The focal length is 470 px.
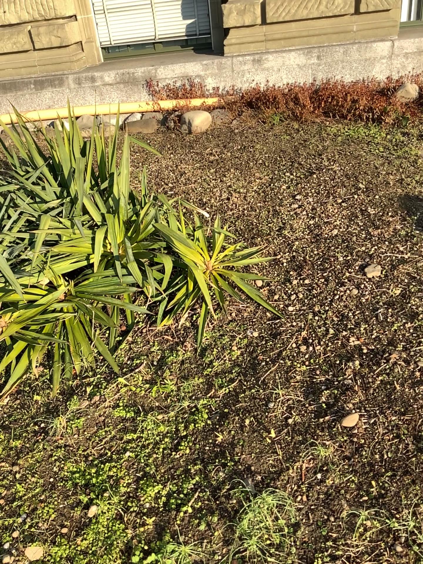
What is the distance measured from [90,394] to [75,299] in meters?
0.48

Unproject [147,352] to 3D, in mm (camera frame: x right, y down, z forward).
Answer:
(-271, 330, 2006)

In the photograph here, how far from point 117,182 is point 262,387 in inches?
47.8

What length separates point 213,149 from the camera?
4.27 metres

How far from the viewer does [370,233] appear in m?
2.68

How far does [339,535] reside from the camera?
1303mm

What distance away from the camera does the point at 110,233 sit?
224cm

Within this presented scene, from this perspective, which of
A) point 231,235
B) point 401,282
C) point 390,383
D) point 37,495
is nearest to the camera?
point 37,495

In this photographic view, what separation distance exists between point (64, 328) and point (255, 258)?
98 cm

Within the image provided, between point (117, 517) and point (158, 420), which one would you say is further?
point (158, 420)

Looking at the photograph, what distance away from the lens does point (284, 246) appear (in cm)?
265

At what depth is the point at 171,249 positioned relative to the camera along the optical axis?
229 centimetres

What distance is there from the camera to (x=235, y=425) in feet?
5.36

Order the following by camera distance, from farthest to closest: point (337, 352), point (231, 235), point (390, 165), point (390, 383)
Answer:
1. point (390, 165)
2. point (231, 235)
3. point (337, 352)
4. point (390, 383)

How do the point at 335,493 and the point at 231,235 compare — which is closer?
the point at 335,493

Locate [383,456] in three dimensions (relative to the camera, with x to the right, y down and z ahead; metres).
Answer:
(0.53, 0.56, 1.44)

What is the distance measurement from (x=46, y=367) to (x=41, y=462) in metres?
0.47

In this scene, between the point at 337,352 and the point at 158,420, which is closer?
the point at 158,420

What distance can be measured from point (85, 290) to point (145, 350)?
398mm

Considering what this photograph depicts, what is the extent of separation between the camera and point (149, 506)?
143cm

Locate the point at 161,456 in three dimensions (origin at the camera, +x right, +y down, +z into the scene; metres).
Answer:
(-0.17, 0.61, 1.58)

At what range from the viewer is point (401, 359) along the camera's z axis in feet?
5.77

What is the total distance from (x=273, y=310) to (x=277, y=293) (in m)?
0.14
